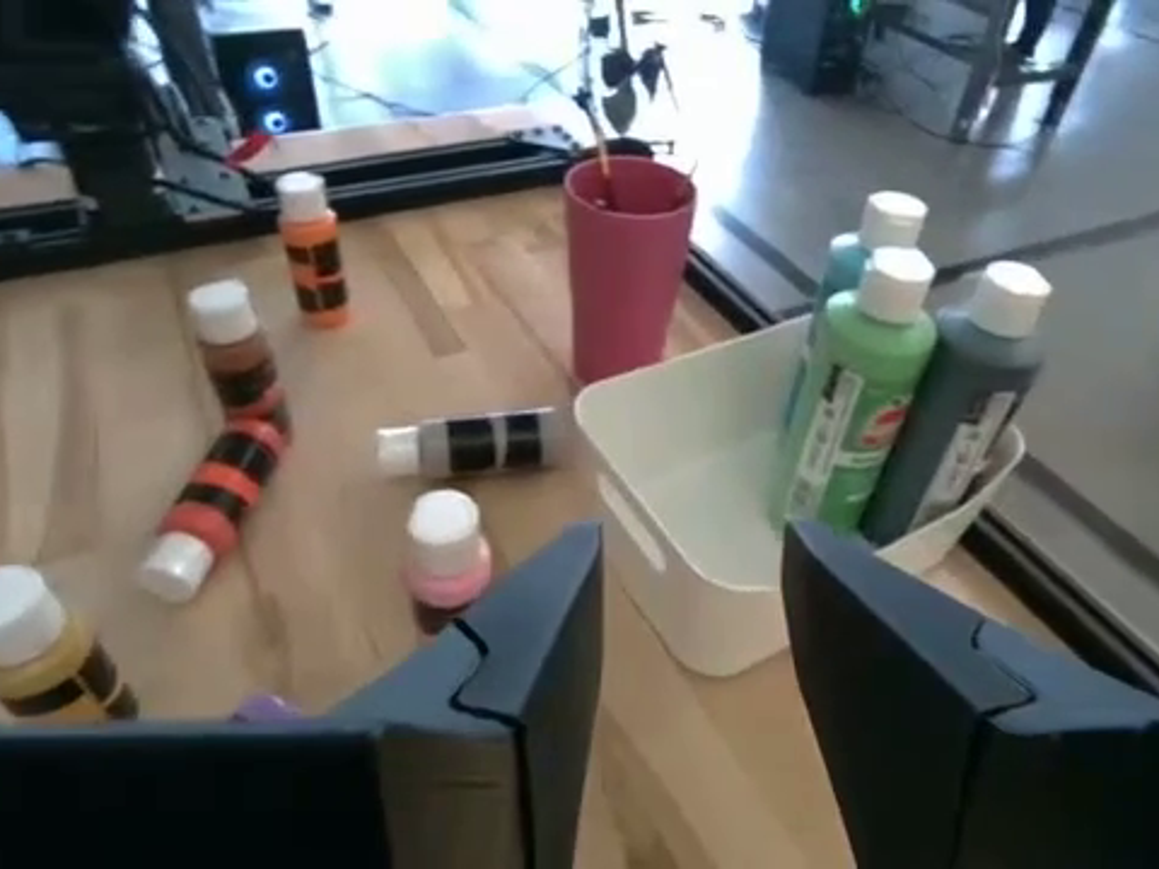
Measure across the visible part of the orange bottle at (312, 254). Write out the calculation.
Physical size: about 10.1 cm
Endpoints: (301, 173), (322, 326)
Size in pixels = sqrt((322 - 301)^2 + (326 - 173)^2) = 154 px
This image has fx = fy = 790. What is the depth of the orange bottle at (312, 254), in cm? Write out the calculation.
Depth = focal length * physical size / size in pixels = 790 * 10.1 / 154 = 51.8 cm
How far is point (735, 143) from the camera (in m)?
2.952
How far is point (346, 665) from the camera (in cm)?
35.5
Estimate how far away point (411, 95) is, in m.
2.956
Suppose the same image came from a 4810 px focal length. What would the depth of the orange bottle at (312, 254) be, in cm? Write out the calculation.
Depth = focal length * physical size / size in pixels = 4810 * 10.1 / 154 = 315.5 cm
